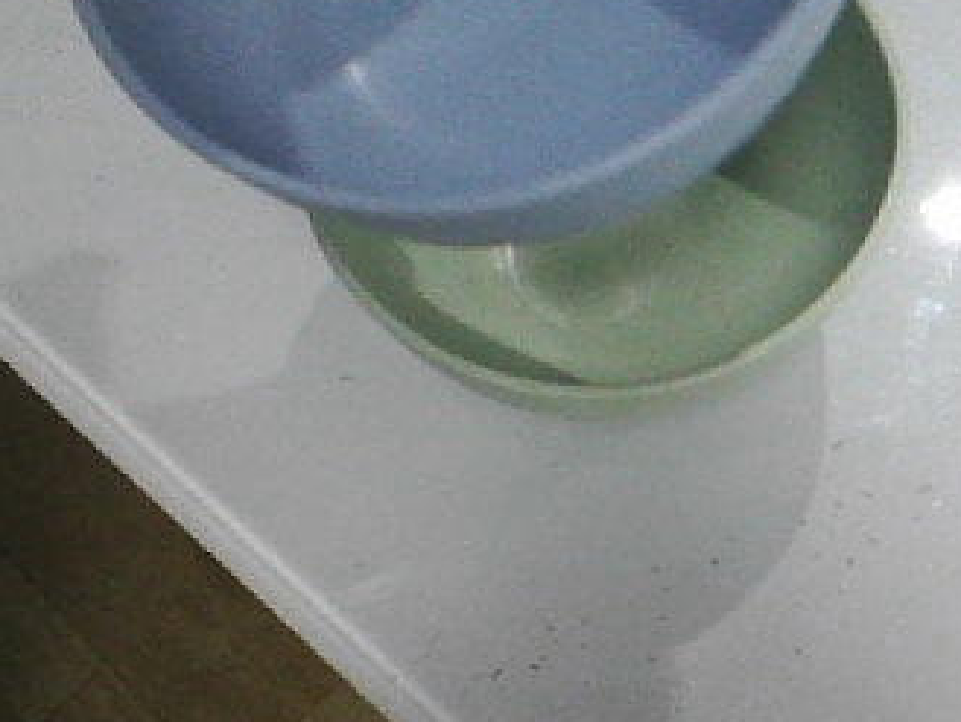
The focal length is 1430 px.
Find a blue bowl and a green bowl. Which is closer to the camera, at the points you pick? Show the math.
Blue bowl: pixel (465, 19), depth: about 31.1 cm
Green bowl: pixel (646, 305), depth: about 35.4 cm
Compare the depths: 31.1 < 35.4
Closer to the camera: blue bowl
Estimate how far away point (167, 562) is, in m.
1.264
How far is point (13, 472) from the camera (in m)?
1.300
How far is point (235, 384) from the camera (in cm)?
36.3
